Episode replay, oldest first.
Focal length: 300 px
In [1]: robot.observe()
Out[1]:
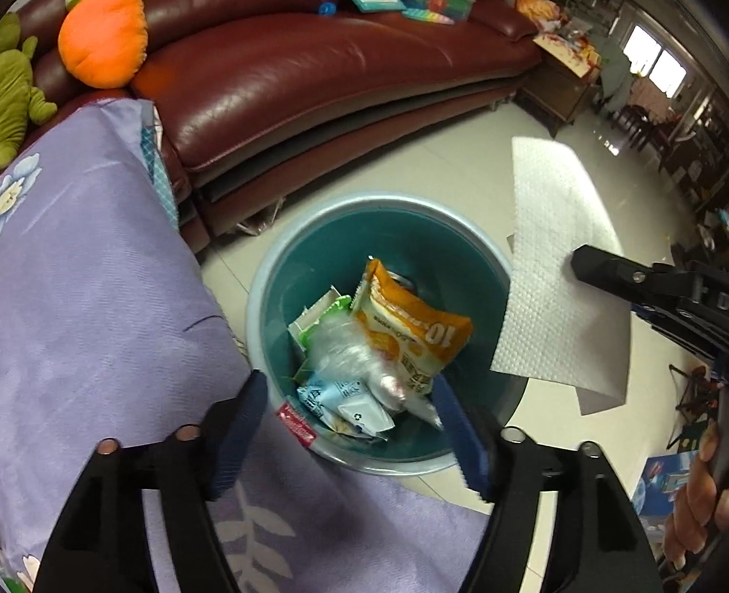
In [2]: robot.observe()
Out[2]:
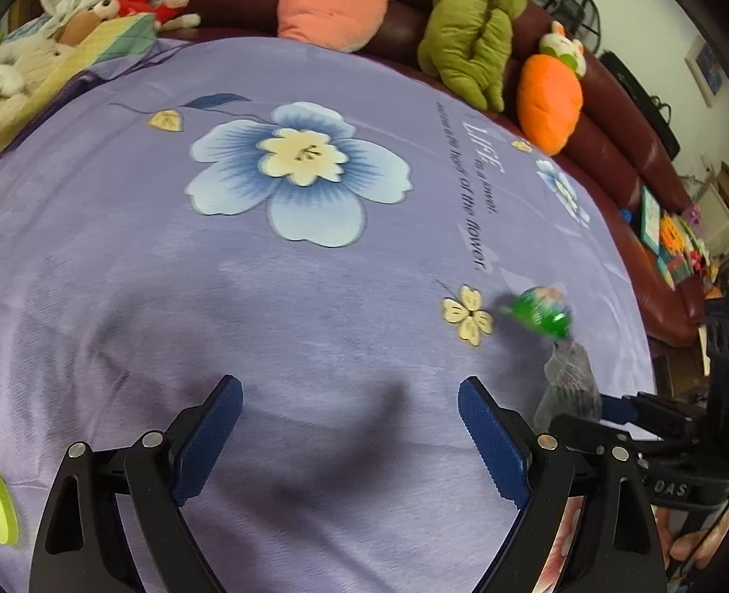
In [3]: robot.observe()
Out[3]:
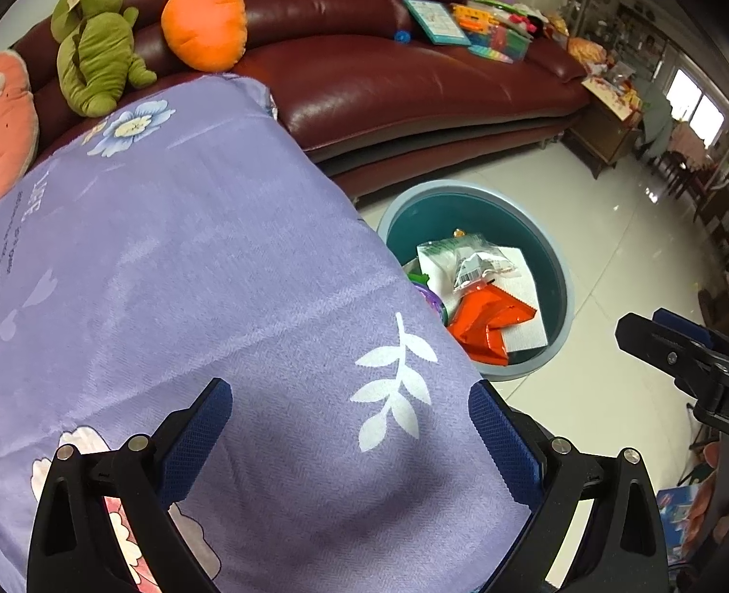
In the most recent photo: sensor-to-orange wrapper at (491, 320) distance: 0.254 m.
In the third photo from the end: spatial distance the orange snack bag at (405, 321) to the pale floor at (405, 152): 0.848 m.
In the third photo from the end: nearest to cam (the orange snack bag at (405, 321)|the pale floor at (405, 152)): The orange snack bag.
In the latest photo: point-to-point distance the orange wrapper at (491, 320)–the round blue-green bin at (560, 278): 0.128 m.
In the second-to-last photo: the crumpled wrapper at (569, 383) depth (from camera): 0.135 m.
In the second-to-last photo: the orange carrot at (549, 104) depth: 0.586 m.
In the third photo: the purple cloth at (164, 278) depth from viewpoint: 0.164 m.
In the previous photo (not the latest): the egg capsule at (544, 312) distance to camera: 0.160 m.
